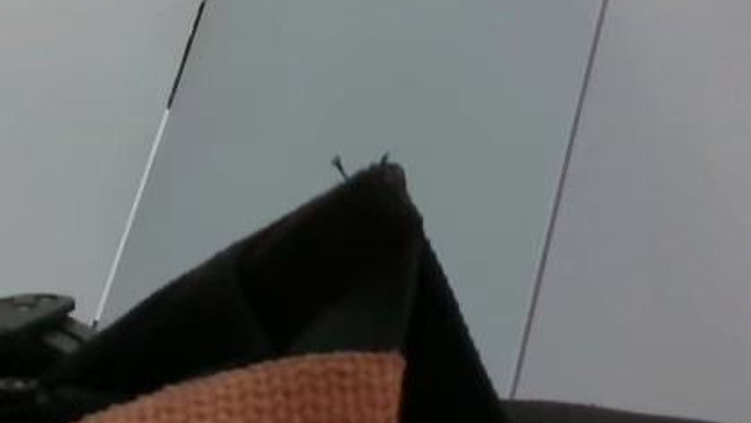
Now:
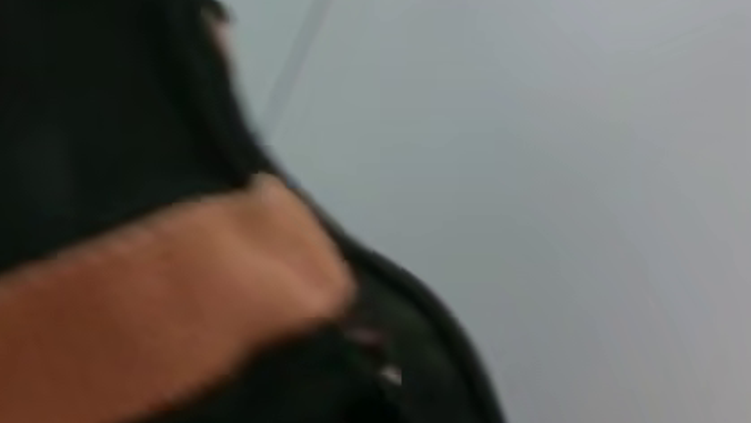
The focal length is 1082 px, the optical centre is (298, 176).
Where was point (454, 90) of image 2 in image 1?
[700, 396]
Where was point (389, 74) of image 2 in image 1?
[623, 384]
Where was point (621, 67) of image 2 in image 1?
out of view
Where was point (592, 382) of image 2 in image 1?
out of view
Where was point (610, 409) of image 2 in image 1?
out of view
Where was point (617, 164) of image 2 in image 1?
out of view
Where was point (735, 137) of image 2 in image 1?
out of view
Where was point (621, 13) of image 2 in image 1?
out of view
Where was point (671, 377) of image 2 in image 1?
out of view
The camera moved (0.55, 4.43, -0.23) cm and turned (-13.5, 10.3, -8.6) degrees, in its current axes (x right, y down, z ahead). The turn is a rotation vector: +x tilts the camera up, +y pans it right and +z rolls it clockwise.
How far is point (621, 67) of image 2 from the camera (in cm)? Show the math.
In image 1: out of view, so can't triangulate
Depth ≈ 54.7 cm
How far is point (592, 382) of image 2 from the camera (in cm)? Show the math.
In image 1: out of view, so can't triangulate
Depth ≈ 52.1 cm
